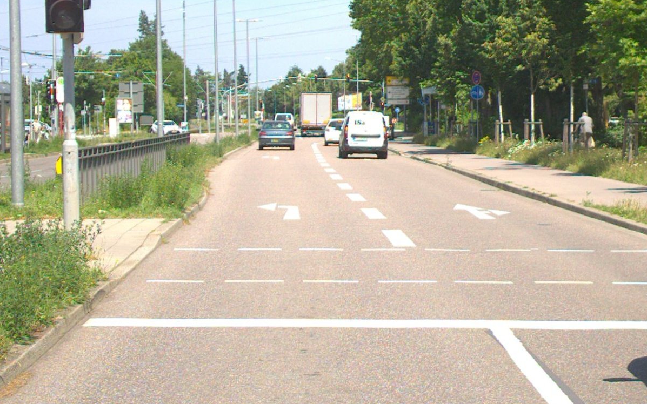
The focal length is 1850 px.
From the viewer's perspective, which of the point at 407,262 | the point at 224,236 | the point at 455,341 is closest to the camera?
the point at 455,341

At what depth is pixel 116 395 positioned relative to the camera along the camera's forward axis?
1019cm

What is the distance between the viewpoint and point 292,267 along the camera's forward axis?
60.6ft

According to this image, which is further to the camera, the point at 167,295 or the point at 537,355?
the point at 167,295

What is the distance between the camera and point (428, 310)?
14565mm

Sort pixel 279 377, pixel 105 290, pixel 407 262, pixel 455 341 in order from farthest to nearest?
pixel 407 262, pixel 105 290, pixel 455 341, pixel 279 377

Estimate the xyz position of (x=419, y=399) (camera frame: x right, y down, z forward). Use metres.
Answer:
(0.52, 1.07, 10.08)

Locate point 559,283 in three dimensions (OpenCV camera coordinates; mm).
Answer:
(2162, 742, 16961)

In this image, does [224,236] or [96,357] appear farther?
[224,236]

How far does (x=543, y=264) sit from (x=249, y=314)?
5.49 metres

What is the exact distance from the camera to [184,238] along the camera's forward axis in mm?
22526

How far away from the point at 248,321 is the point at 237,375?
2.79 meters

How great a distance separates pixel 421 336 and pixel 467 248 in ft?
27.6

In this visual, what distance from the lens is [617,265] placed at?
747 inches

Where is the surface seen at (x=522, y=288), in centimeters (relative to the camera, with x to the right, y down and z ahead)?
(178, 77, 1658)

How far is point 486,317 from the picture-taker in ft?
46.2

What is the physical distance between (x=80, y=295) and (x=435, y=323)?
2.65 m

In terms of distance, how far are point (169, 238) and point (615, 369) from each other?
1074 cm

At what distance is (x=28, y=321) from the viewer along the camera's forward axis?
11.6m

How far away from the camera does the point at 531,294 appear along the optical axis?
626 inches

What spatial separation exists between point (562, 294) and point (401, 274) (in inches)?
90.8

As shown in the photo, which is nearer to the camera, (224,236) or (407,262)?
(407,262)

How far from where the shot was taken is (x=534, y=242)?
22304 millimetres
